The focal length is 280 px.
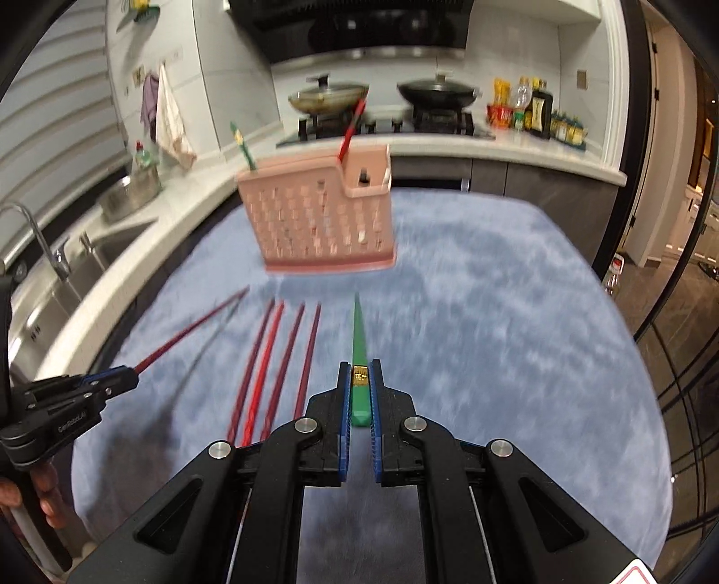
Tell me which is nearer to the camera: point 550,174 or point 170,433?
point 170,433

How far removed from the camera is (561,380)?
0.202m

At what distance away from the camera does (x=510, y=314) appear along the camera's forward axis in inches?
10.49

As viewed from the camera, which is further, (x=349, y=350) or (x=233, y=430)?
(x=349, y=350)

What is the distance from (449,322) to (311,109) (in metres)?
0.959

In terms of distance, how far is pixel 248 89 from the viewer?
83.3 centimetres

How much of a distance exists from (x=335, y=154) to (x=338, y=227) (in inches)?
3.74

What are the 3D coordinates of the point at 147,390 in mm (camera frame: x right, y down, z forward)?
(-249, 102, 241)

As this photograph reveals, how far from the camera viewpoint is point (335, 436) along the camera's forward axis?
0.230 feet

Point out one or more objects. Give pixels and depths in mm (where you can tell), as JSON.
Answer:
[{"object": "green chopstick", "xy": [358, 332]}, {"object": "holder", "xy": [319, 215], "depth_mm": 310}]

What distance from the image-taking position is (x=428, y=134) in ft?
2.525

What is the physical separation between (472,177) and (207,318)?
0.812m

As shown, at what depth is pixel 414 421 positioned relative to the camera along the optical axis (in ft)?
0.236

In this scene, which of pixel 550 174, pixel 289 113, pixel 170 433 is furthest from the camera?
pixel 289 113

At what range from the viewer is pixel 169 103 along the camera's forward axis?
58.2cm

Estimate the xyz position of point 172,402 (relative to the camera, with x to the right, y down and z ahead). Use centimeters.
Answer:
(-19.9, 10.6, 23.2)

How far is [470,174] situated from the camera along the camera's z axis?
0.754 meters

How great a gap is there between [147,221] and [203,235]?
0.183 metres
